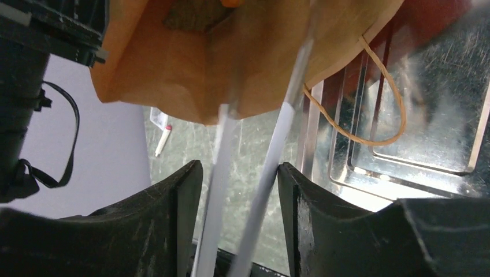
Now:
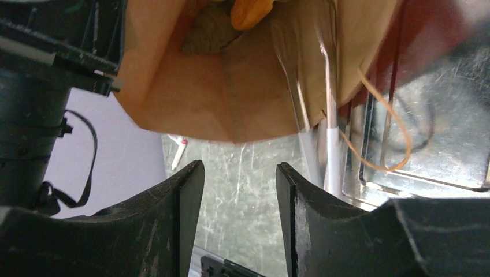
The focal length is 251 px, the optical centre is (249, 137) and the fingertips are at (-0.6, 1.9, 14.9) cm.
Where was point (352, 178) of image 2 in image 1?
[339, 163]
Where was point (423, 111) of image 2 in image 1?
[412, 96]
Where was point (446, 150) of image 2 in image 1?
[432, 136]
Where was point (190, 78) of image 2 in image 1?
[171, 54]
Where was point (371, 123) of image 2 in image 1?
[360, 109]
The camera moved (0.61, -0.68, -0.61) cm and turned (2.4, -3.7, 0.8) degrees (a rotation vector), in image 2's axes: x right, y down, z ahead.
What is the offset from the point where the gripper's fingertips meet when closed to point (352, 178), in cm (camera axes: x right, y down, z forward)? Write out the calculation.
In image 1: (339, 163)
Lens distortion: small
Without the rotation = (339, 163) rotated by (-2.4, 3.7, -0.8) degrees = (359, 173)
Shift in x = 359 − 352 = 7 px, too small to triangulate
Estimated depth ≈ 30.0 cm
Right of the camera = (x − centre x) × depth / focal length = (352 − 249) × 30.0 / 251 = 12.3 cm
Down from the camera = (y − centre y) × depth / focal length = (178 − 137) × 30.0 / 251 = 4.9 cm
From the fingertips = (right, down, depth) − fingertips = (12.3, 4.9, 30.0) − (-0.6, 1.9, 14.9) = (12.9, 3.0, 15.1) cm
If I closed now, would that point be between the fingertips? no
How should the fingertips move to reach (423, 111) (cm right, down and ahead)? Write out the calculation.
In image 1: (412, 96)
Lens distortion: small
Without the rotation = (412, 96) rotated by (-2.4, 3.7, -0.8) degrees = (434, 103)
Shift in x = 434 − 423 = 11 px
Pixels from centre = 434 − 249 = 185 px
Depth = (focal length × move right − pixels from centre × move ahead) / shift = (251 × 0.61 − 185 × (-0.61)) / 11 = (153.11 − (-112.85)) / 11 = 265.96 / 11 = 24.2 cm
Right of the camera ≈ 17.0 cm
Down from the camera ≈ -2.6 cm
From the fingertips = (right, down, depth) − fingertips = (17.0, -2.6, 24.2) − (-0.6, 1.9, 14.9) = (17.6, -4.5, 9.3) cm
If I closed now, would that point be between the fingertips? no
